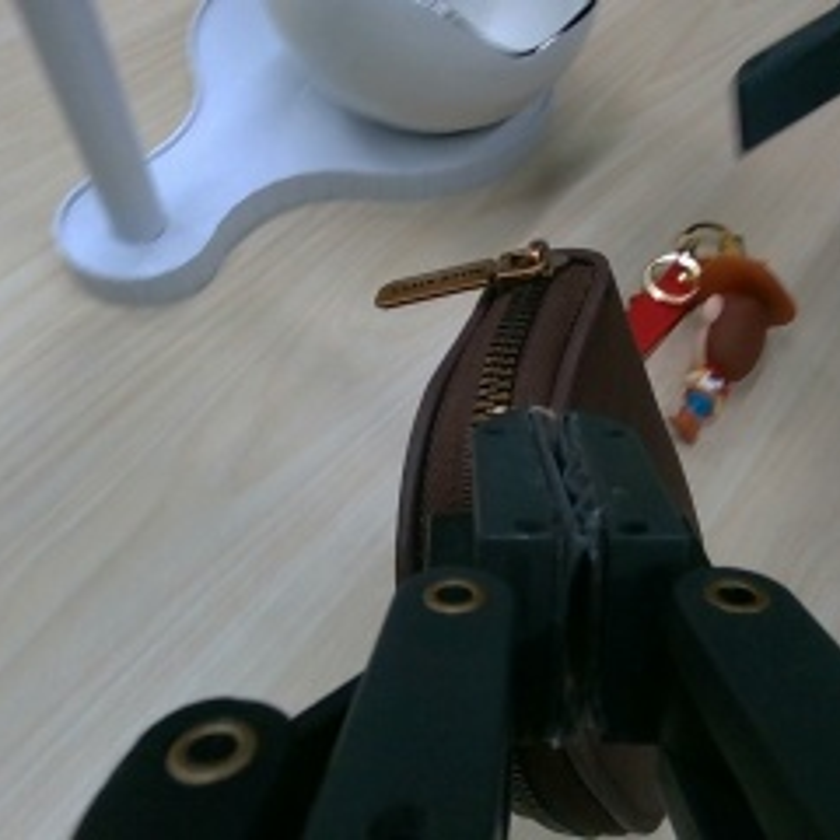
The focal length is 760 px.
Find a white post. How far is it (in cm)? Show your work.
Location: (113, 166)
Opposite edges: (72, 126), (123, 104)
Size in the image = √((123 - 72)² + (126 - 104)²) = 56 px
Actual size ≈ 1.7 cm
Distance = focal length · actual size / size in the image = 760 · 1.7 / 56 = 23.1 cm
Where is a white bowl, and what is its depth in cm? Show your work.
Location: (432, 64)
Opposite edges: (306, 66), (568, 66)
Size in the image = 568 - 306 = 262 px
Actual size ≈ 9.9 cm
Distance = focal length · actual size / size in the image = 760 · 9.9 / 262 = 28.7 cm
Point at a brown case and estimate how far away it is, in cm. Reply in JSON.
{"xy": [544, 355], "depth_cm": 13.1}
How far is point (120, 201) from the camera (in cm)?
26.3
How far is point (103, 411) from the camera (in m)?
0.258
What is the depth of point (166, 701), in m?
0.216
